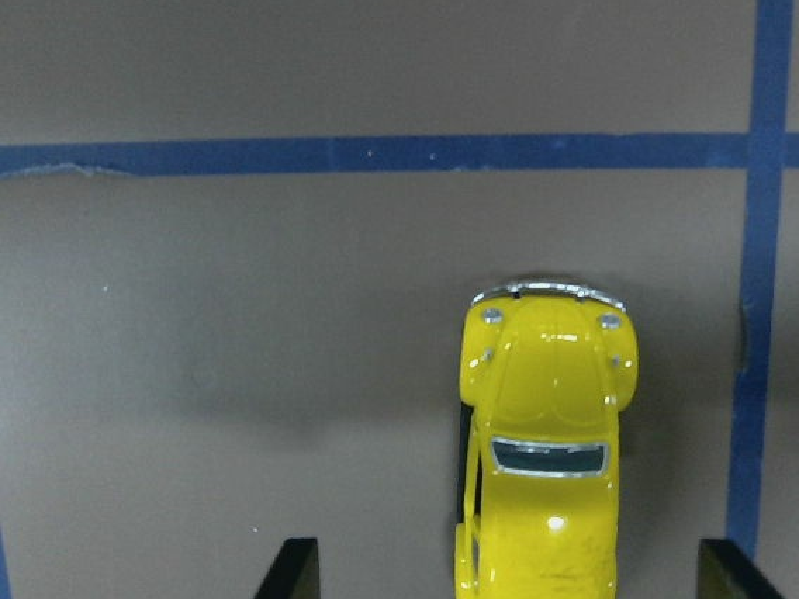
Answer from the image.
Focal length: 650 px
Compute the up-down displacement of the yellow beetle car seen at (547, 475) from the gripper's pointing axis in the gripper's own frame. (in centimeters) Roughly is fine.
up by 2
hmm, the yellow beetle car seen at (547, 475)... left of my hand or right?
right
